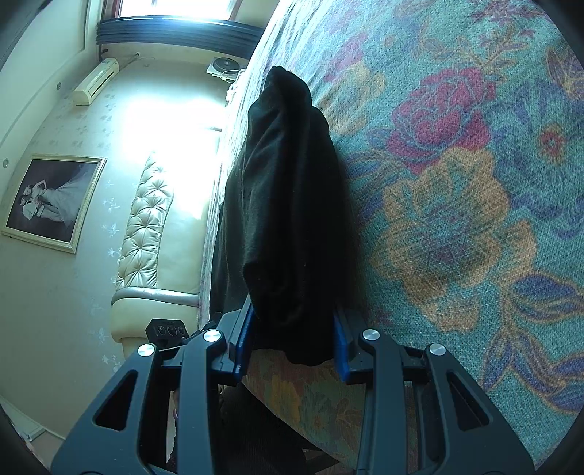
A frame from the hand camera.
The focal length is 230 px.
How far is the spot at pixel 164,211 from the spot at pixel 293,110? Report lengths in centimeters. Return JSON.
Answer:
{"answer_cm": 138.1}
Give the range difference of the spot at pixel 183,306 relative to the spot at pixel 403,92. Report lengths in centimeters. Return JSON.
Answer:
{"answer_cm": 93.3}
In this photo, does the spot at pixel 421,403 lie less than 10 cm from the point the shot was taken from? Return JSON.
Answer:
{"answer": true}
The spot at pixel 164,211 nearer to the lens than the spot at pixel 301,129? Return JSON.
Answer:
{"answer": false}
